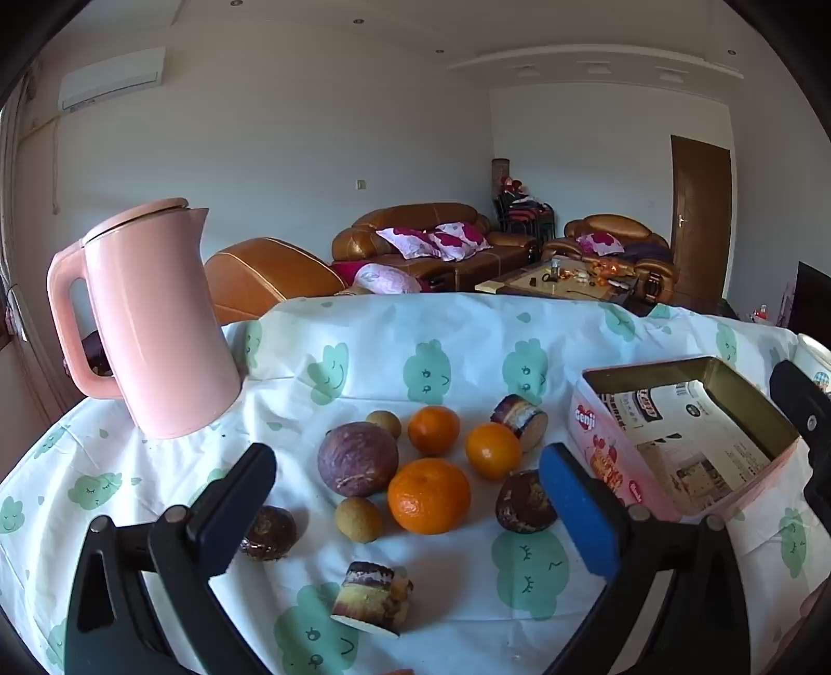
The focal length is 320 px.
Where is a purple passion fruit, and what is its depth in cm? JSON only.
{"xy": [358, 457], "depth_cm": 16.9}
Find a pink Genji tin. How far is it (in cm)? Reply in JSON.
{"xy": [613, 457], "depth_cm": 16.1}
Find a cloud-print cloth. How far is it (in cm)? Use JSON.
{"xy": [467, 332], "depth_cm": 30.3}
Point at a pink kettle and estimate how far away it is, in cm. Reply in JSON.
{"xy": [155, 322], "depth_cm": 21.6}
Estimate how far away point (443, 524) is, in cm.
15.1
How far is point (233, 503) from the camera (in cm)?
7.0
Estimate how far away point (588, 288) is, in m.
1.590
